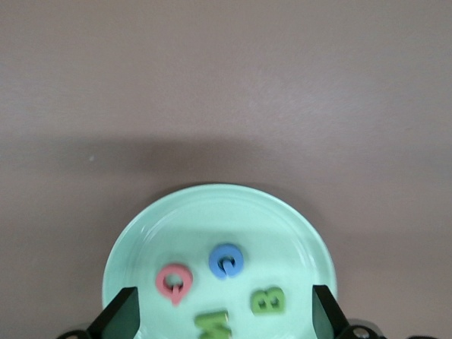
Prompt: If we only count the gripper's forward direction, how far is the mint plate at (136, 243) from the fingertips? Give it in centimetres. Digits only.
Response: 8.6

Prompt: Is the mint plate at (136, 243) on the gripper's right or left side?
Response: left

